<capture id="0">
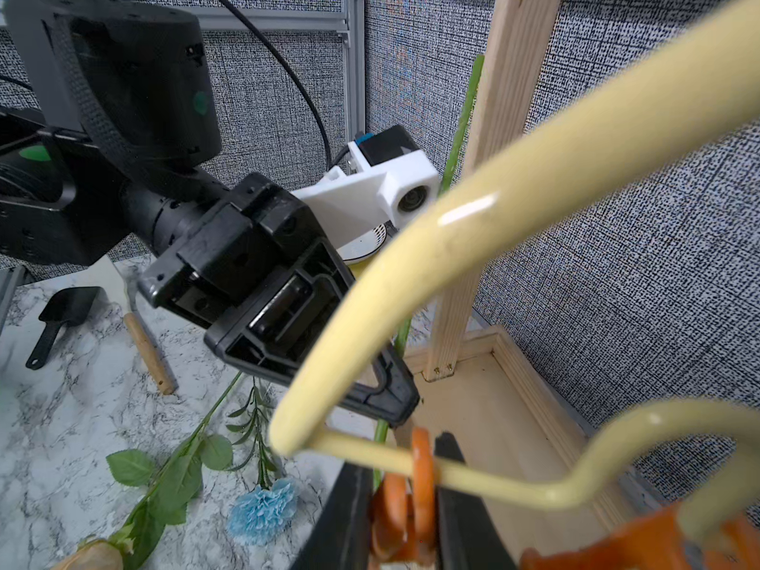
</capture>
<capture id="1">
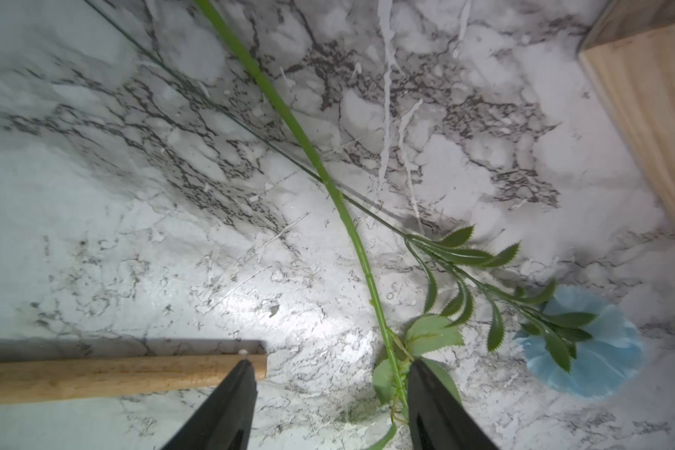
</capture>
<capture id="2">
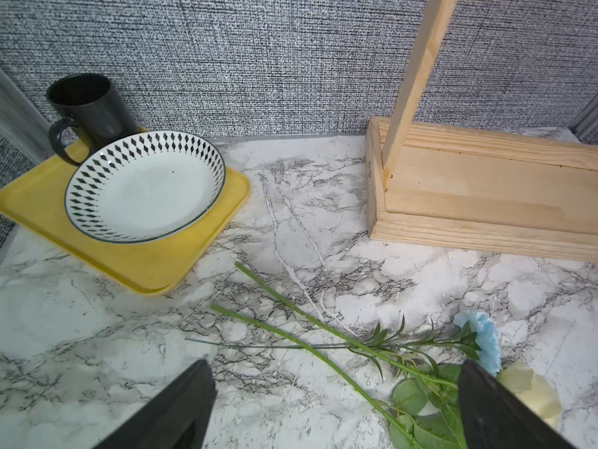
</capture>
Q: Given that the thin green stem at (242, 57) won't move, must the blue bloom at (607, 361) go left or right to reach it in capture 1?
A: Left
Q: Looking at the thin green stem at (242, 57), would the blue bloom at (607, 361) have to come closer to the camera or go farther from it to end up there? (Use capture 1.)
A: Closer
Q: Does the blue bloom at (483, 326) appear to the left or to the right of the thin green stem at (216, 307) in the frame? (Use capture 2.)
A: Right
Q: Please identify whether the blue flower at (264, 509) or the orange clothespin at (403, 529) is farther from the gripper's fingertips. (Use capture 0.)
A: The blue flower
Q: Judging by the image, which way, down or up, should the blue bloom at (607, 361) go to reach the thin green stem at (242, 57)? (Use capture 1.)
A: Up
